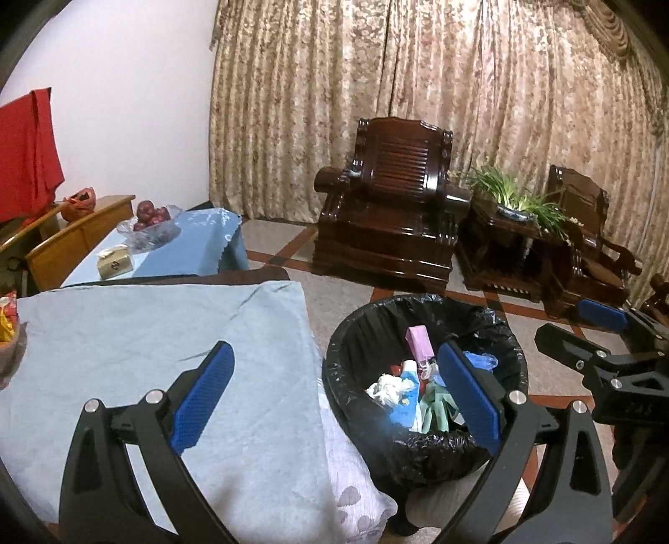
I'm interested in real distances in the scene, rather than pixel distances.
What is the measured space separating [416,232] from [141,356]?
1291 mm

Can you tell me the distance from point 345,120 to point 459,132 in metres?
0.903

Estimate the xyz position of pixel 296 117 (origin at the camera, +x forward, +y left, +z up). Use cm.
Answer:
(190.6, 35.2, 135.4)

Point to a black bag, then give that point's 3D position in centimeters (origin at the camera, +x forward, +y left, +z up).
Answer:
(422, 450), at (22.6, -9.5, -19.4)

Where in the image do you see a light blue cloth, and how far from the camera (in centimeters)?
(146, 347), 36.3 centimeters

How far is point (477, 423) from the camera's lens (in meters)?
0.071

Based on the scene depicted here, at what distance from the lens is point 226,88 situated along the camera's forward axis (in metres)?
1.854

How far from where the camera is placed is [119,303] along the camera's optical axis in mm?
445

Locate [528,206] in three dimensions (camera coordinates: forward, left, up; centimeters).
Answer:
(127.4, -122.7, 43.6)

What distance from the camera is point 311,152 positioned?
80.17 inches

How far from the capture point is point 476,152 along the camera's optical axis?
1.560m

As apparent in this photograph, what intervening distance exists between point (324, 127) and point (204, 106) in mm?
1286

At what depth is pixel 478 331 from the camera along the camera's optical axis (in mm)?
431

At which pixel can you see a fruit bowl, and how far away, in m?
[152, 230], 0.660 m

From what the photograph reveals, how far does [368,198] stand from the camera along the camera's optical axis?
5.909 ft

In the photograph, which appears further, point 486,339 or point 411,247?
point 411,247

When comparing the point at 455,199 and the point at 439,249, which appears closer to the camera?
the point at 455,199

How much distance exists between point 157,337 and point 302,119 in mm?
2094

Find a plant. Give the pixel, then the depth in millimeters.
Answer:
[514,201], 1311 millimeters

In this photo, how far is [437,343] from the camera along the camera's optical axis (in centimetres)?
50.1
